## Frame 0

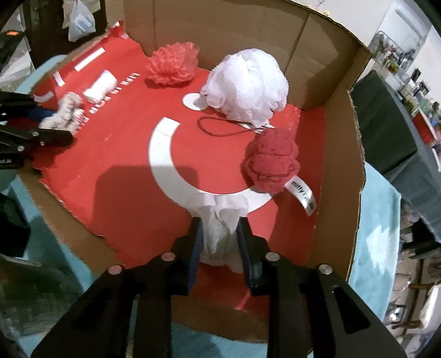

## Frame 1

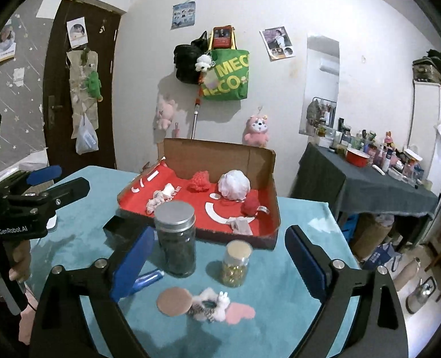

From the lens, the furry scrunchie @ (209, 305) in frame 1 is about 209 millimetres away.
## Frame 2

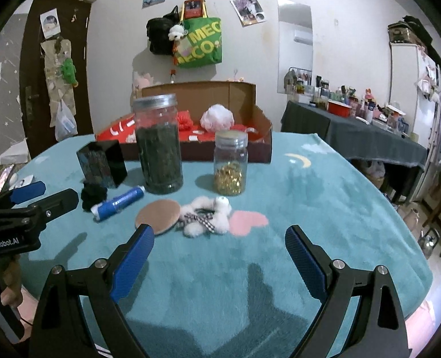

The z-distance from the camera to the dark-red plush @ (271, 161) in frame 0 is 137 millimetres.
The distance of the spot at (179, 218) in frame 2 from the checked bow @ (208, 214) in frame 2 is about 32 millimetres.
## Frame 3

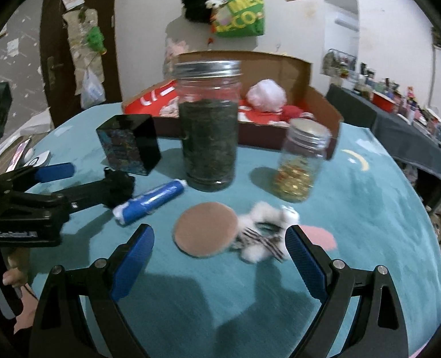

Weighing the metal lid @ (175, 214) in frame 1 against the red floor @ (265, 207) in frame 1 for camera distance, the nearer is the metal lid.
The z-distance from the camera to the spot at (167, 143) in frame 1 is 550 millimetres.
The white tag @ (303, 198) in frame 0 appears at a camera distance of 122 millimetres.
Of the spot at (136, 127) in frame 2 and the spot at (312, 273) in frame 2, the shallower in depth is the spot at (312, 273) in frame 2.
